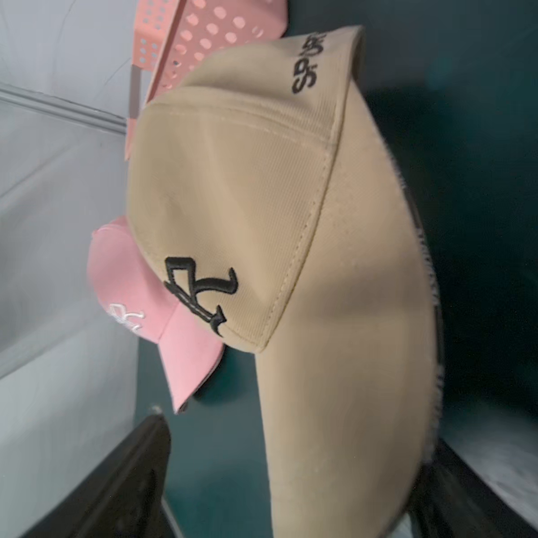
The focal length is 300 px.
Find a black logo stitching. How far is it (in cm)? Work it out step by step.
Position in the image: (303, 70)
Edges: (301, 91), (314, 33)
Apparent size = sqrt((314 - 301)^2 + (91 - 33)^2) = 59 px
Physical size: about 2.4 cm
Distance = focal length * physical size / apparent size = 300 * 2.4 / 59 = 12.2 cm
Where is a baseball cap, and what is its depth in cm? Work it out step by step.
Position in the image: (132, 294)
Edges: (96, 230), (202, 383)
Apparent size = sqrt((202 - 96)^2 + (383 - 230)^2) = 186 px
Physical size: about 19.1 cm
Distance = focal length * physical size / apparent size = 300 * 19.1 / 186 = 30.8 cm
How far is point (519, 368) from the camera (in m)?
0.104
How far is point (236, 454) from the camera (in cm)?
25.8
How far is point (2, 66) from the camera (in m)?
0.638
